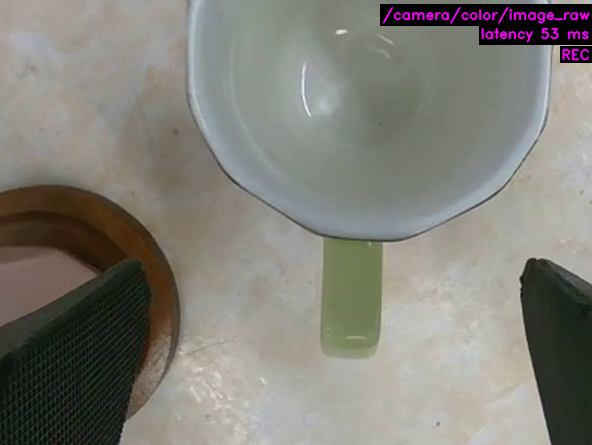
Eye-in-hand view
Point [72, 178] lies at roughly 10.9 inches from the camera.
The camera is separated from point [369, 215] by 5.7 inches.
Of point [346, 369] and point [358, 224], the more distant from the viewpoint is point [346, 369].
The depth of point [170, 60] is 10.4 inches.
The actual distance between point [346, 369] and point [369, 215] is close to 5.8 inches.
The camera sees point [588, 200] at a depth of 10.2 inches.
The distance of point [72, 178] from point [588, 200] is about 8.5 inches.
